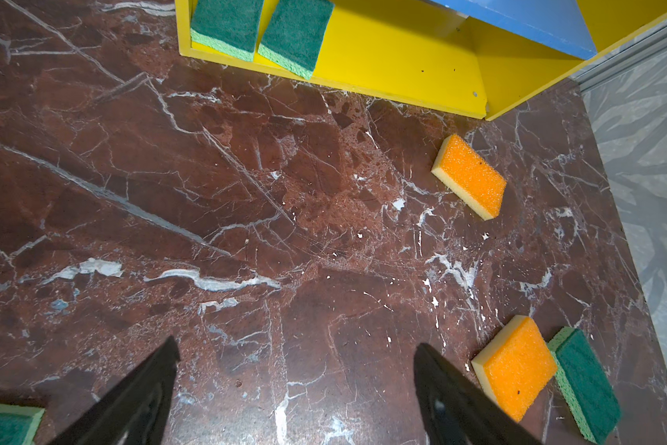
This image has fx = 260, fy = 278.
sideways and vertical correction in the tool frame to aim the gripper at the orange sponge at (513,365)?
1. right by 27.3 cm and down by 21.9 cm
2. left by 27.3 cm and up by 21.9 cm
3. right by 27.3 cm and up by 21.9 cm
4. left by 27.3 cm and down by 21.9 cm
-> 1. right by 27.3 cm and down by 21.9 cm
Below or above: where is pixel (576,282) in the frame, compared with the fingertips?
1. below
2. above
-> 2. above
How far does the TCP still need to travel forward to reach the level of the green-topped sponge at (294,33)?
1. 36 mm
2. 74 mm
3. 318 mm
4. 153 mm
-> 3. 318 mm
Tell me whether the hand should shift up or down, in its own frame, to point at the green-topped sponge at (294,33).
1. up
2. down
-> 1. up
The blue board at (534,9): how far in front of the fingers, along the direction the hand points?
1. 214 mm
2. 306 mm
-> 2. 306 mm
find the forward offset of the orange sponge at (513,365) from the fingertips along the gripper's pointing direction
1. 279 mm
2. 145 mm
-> 2. 145 mm
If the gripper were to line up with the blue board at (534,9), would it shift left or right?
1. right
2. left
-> 1. right
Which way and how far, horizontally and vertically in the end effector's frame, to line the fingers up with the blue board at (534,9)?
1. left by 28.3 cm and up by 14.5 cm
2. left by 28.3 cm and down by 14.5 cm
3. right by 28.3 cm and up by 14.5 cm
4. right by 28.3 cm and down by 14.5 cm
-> 3. right by 28.3 cm and up by 14.5 cm
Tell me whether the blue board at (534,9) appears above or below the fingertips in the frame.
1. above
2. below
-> 1. above
